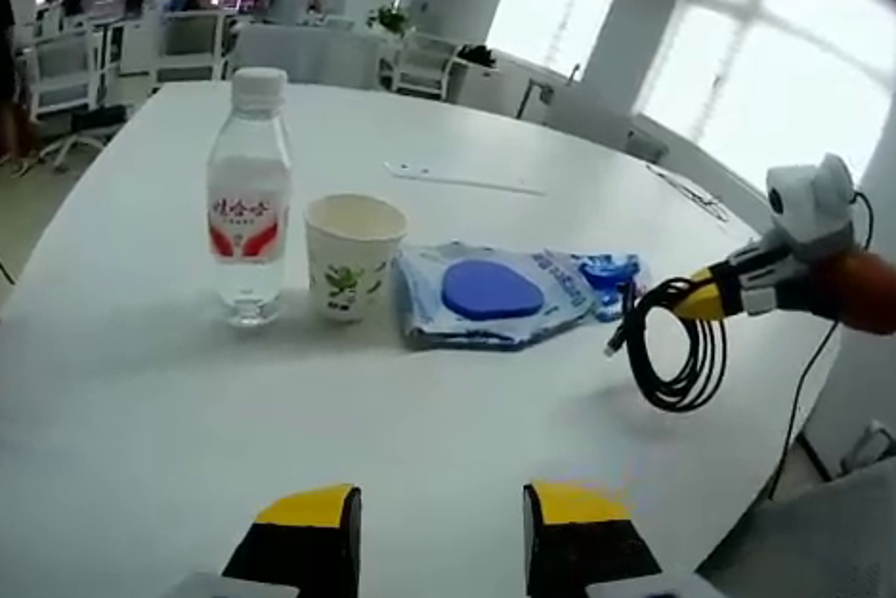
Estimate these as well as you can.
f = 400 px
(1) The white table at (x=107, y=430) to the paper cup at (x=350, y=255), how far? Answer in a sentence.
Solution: That's roughly 19.9 centimetres.
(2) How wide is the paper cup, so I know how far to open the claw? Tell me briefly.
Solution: Roughly 6.2 centimetres.
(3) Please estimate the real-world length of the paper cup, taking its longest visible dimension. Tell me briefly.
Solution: About 9.6 centimetres.
